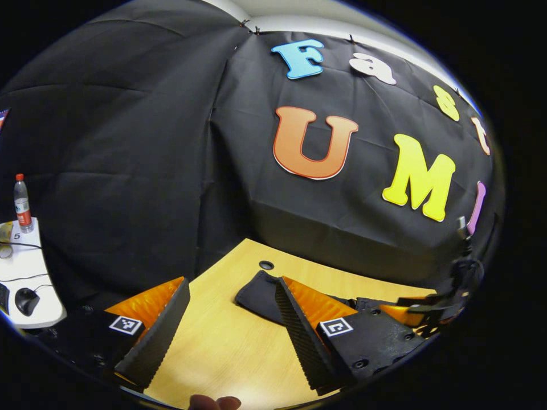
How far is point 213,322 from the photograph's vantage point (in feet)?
0.896

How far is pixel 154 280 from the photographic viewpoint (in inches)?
24.22

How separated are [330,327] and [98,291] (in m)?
0.885

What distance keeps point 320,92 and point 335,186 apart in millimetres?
422

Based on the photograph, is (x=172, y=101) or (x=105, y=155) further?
(x=172, y=101)

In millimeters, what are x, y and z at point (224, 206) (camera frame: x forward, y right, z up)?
(735, -201, -7)

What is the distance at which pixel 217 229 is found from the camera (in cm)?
76.0

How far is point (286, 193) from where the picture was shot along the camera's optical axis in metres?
0.649

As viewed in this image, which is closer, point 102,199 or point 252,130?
point 102,199

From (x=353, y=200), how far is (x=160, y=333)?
0.642 metres

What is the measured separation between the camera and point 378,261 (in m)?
0.600

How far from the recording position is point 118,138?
0.376 meters

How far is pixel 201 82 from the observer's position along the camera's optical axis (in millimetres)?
524

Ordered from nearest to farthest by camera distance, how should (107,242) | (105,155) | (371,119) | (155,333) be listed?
(155,333) → (105,155) → (107,242) → (371,119)

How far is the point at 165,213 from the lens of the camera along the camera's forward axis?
1.941ft

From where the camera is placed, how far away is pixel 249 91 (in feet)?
1.963

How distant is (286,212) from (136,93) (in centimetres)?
71.9

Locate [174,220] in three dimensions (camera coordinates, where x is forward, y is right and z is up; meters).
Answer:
(0.629, -0.381, -0.070)

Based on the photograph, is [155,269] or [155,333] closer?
[155,333]

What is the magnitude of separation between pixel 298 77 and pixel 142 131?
645 mm

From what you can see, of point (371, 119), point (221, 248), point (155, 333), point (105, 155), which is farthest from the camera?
point (221, 248)

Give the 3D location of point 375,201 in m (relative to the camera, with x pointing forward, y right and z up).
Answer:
(0.571, 0.360, 0.016)

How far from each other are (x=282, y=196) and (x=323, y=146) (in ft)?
0.834
